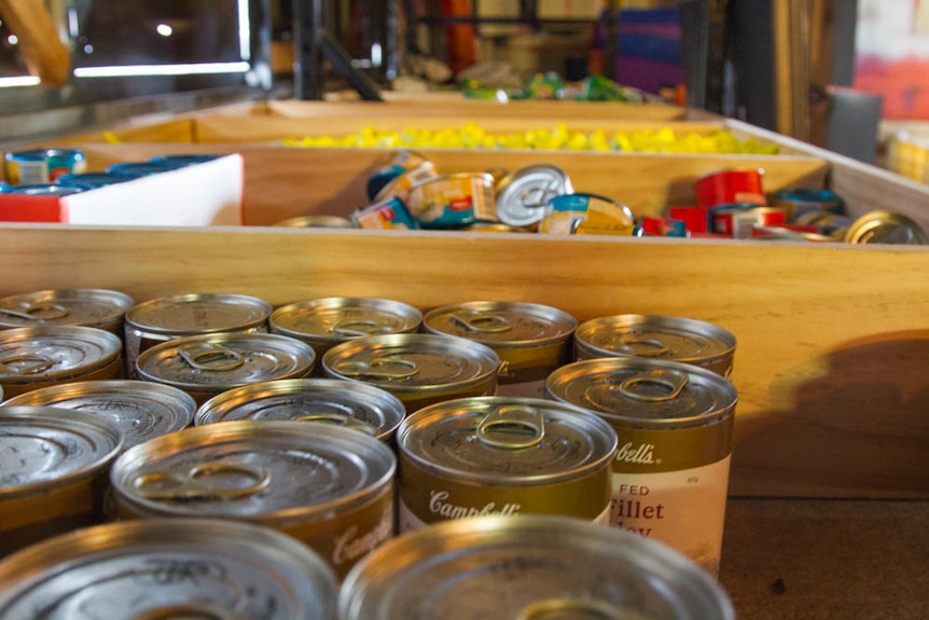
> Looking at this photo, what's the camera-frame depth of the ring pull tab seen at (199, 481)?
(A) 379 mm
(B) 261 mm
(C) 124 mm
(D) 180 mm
(A)
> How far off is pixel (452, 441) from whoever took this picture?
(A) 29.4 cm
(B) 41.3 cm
(B)
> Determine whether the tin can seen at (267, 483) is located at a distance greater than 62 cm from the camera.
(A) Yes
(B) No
(B)
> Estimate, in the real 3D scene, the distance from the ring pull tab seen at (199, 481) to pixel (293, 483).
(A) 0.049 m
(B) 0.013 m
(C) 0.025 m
(C)
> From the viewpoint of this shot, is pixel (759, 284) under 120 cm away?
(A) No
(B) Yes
(B)
